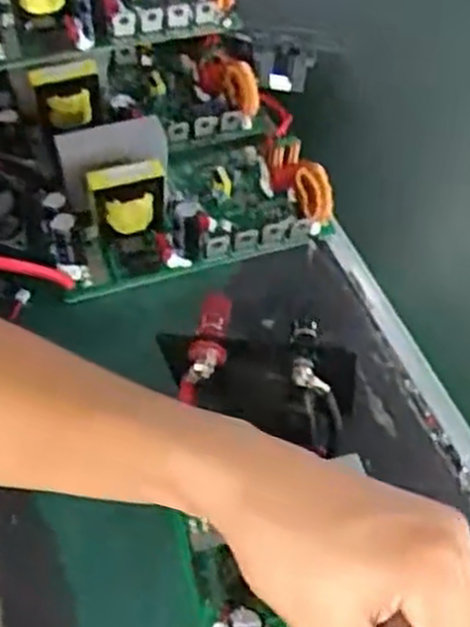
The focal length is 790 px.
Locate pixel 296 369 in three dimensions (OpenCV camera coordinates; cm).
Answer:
(3.0, 2.8, 38.8)

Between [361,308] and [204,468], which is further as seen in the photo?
[361,308]

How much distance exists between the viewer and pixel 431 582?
26.4 centimetres

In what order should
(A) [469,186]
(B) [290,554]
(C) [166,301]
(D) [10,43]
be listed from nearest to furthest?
(B) [290,554] < (C) [166,301] < (D) [10,43] < (A) [469,186]

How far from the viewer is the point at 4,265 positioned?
0.482 m

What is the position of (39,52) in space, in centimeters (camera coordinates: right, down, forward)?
(-13.9, -18.5, 57.5)

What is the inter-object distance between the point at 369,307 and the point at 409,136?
138.8 cm

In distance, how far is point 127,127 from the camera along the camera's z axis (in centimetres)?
52.9

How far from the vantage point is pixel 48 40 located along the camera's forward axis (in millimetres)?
572

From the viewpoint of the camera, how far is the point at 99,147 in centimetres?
51.5

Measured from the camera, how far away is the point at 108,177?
1.654 feet

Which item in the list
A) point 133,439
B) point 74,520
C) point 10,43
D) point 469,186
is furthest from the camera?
point 469,186

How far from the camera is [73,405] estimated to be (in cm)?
32.6

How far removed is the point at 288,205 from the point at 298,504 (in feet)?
1.036

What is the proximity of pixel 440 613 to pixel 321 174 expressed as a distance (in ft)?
1.089

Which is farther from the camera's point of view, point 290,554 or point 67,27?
point 67,27

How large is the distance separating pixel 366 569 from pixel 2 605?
0.715 feet

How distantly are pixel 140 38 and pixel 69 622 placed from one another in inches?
15.55

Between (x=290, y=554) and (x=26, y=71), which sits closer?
(x=290, y=554)

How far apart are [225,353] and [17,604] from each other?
0.167 m

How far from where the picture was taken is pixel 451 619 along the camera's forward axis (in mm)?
263

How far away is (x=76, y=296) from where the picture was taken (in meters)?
0.508

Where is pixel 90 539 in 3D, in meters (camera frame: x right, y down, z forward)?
(-0.076, 0.119, 0.414)
